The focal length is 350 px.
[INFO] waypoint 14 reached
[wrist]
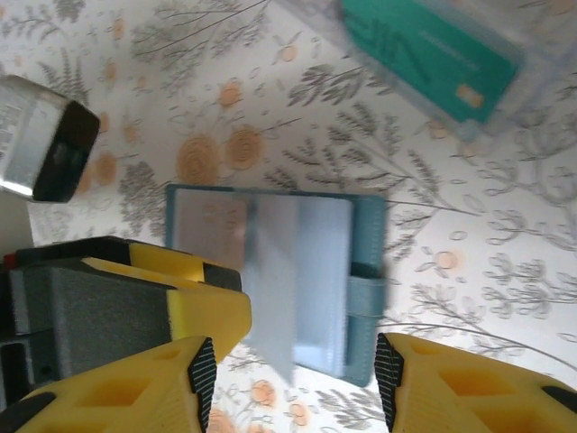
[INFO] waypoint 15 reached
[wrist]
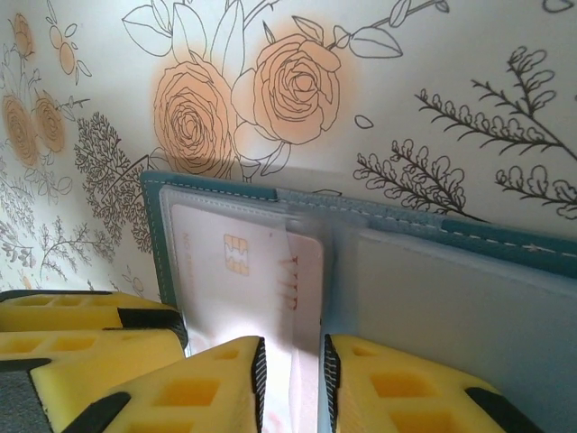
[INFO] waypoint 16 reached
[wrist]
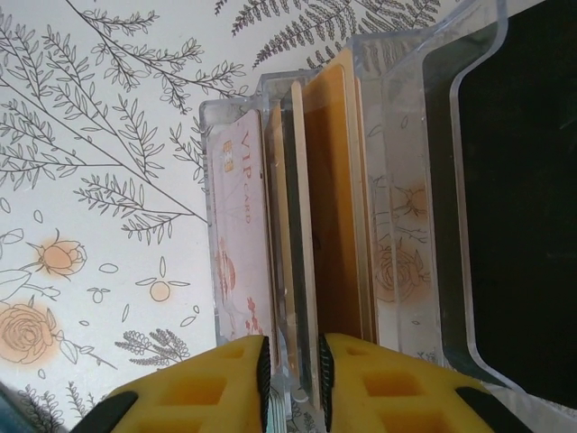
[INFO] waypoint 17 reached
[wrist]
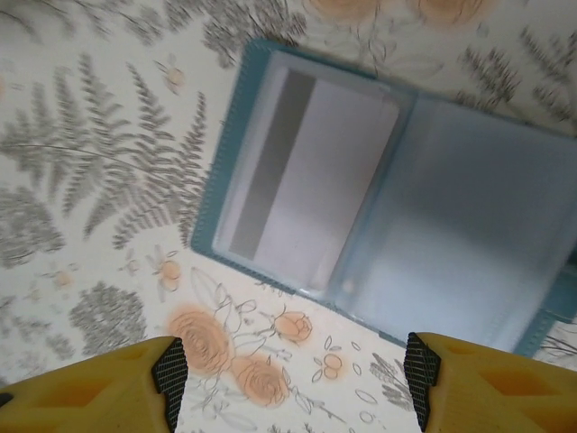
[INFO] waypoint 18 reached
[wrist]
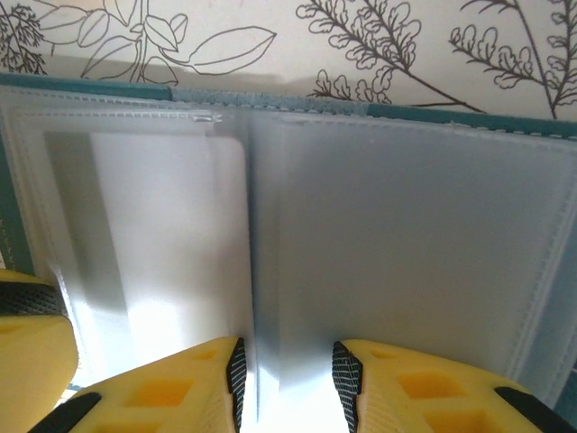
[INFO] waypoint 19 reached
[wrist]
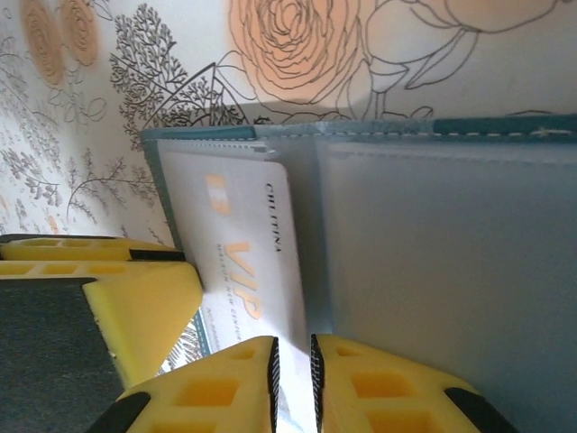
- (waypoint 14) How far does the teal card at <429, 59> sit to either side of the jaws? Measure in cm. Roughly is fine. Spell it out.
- six centimetres to the right
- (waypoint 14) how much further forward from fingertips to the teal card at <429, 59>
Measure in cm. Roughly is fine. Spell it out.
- nine centimetres
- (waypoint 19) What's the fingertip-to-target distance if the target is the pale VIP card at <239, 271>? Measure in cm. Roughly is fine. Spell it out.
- three centimetres
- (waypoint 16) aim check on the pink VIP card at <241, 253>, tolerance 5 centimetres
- yes
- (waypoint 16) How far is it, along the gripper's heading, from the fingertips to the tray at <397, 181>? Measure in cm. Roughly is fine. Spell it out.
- nine centimetres
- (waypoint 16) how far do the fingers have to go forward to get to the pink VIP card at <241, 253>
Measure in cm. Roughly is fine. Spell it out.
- three centimetres
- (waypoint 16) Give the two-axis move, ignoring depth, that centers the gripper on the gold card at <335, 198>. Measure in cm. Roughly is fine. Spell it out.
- one centimetre to the right, four centimetres up
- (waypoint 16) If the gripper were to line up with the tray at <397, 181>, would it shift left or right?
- right
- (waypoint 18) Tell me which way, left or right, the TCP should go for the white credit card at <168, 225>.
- left
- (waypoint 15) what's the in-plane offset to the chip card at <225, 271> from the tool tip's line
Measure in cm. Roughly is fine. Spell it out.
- two centimetres to the left, one centimetre up
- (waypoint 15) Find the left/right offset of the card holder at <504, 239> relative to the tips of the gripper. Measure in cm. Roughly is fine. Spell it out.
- four centimetres to the right
